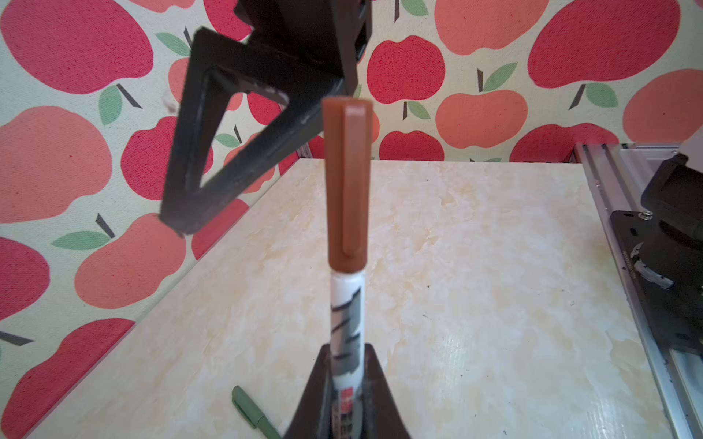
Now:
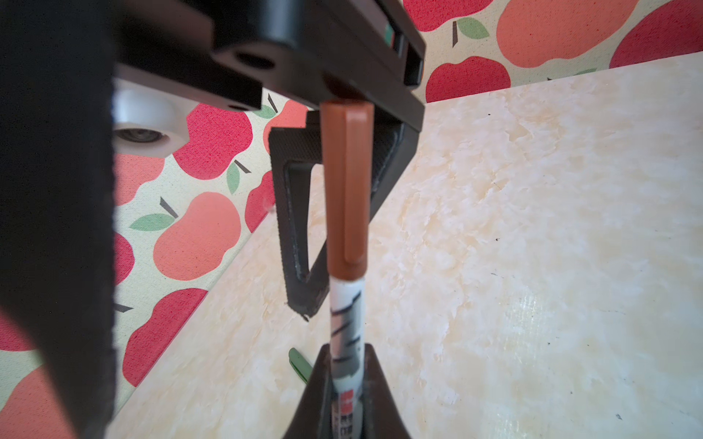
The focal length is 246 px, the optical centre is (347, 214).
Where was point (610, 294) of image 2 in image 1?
[502, 335]
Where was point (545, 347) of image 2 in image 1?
[458, 378]
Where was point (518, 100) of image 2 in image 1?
[449, 172]
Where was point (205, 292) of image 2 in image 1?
[132, 323]
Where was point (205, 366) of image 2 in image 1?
[126, 411]
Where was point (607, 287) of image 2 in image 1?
[501, 330]
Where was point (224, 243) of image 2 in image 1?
[164, 268]
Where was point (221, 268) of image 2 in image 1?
[156, 297]
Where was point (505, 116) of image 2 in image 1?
[439, 184]
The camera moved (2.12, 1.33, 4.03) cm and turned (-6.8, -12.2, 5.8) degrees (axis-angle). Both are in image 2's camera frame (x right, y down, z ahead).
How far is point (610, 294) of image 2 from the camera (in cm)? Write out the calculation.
In image 1: (502, 335)
Lens distortion: small, but non-square pixels can throw off triangulation
Depth ≈ 22.5 cm
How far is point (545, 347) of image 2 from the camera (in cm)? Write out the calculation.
In image 1: (458, 378)
Lens distortion: small, but non-square pixels can throw off triangulation
Depth ≈ 22.2 cm
